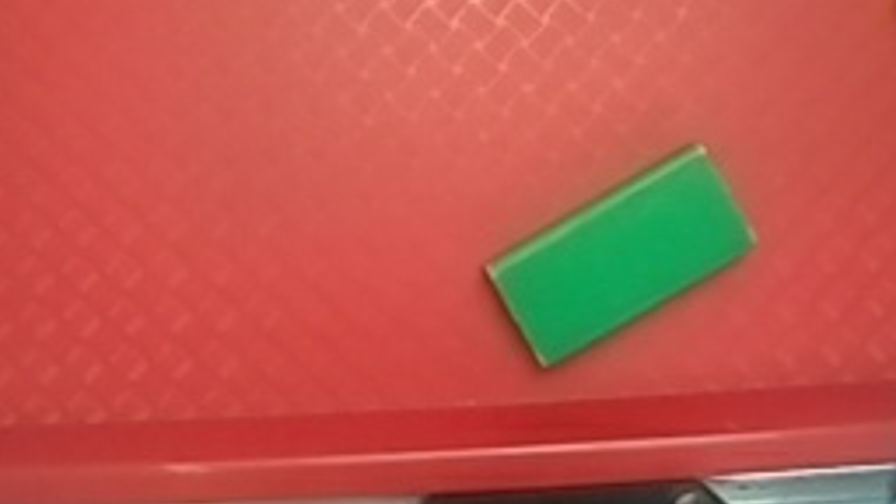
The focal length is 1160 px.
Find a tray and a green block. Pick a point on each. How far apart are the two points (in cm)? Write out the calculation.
Tray: at (292, 1), depth ≈ 29.6 cm
Green block: at (617, 257), depth ≈ 28.3 cm
Gap across the image ≈ 10.4 cm
Depth gap = 29.6 − 28.3 = 1.3 cm
Total distance = √(gap across the image² + depth gap²) = √(10.4² + 1.3²) = 10.5 cm
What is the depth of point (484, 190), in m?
0.29
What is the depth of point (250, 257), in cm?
29.0
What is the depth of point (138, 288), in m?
0.29
